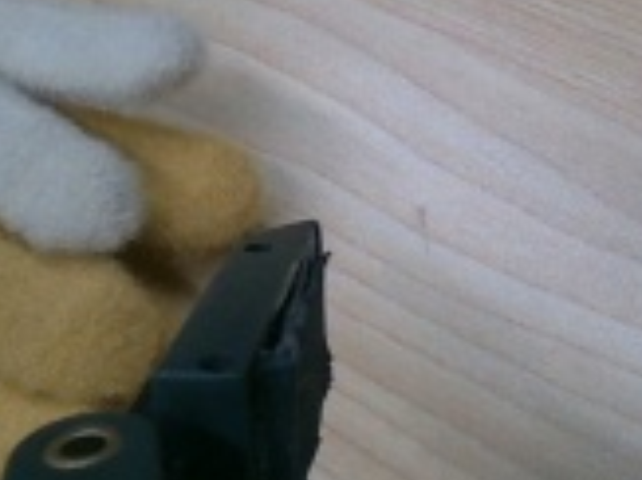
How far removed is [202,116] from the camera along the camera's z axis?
191mm

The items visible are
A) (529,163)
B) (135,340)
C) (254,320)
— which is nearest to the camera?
(254,320)

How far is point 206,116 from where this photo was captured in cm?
19.0

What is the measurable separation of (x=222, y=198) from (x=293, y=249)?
6.4 centimetres

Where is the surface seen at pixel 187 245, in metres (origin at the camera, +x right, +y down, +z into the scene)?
(-0.023, 0.001, 0.160)

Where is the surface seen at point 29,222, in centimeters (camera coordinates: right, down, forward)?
(-4.7, -0.3, 14.9)

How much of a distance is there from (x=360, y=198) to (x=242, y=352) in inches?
3.83

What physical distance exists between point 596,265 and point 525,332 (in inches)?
0.70

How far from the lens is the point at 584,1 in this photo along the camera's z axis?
17.6cm

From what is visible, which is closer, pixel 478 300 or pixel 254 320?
pixel 254 320

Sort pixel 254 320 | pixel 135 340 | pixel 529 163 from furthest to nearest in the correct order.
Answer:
1. pixel 529 163
2. pixel 135 340
3. pixel 254 320

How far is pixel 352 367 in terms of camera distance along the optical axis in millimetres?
152

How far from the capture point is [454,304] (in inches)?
5.96

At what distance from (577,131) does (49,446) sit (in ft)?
0.397

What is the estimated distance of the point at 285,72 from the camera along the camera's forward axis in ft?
0.624

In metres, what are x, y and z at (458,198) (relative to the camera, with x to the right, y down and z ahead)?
(0.027, -0.008, 0.162)

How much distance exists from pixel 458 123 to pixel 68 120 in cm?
7.3

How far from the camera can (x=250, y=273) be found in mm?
90

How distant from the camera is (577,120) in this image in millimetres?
162

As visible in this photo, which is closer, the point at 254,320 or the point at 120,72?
the point at 254,320

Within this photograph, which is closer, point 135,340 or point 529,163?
point 135,340

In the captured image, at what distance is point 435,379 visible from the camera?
0.479 feet

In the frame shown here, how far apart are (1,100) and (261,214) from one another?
50 millimetres
